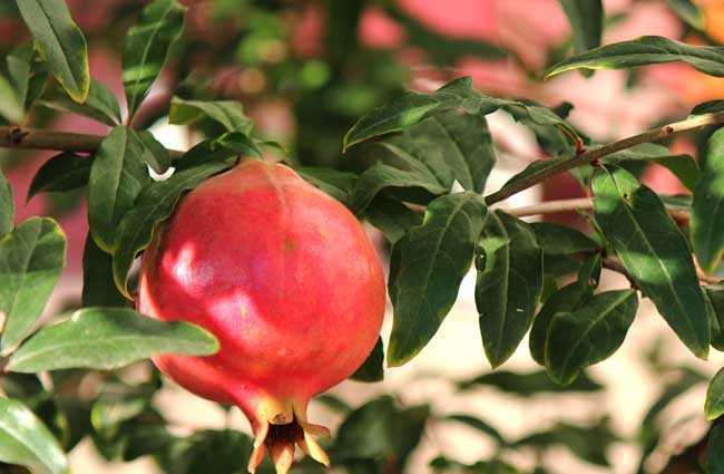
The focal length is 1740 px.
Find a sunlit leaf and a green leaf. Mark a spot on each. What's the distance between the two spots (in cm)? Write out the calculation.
Sunlit leaf: at (108, 341), depth ≈ 51.8 cm
Green leaf: at (439, 104), depth ≈ 58.3 cm
Gap in the image plane ≈ 12.7 cm
Depth gap = 58.3 - 51.8 = 6.5 cm
Straight-line distance = sqrt(gap in the image plane^2 + depth gap^2) = sqrt(12.7^2 + 6.5^2) = 14.3 cm
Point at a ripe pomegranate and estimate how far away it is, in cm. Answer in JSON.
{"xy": [266, 298], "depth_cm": 52.4}
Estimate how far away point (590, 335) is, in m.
0.605
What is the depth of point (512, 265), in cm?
60.4
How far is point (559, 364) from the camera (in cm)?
60.1
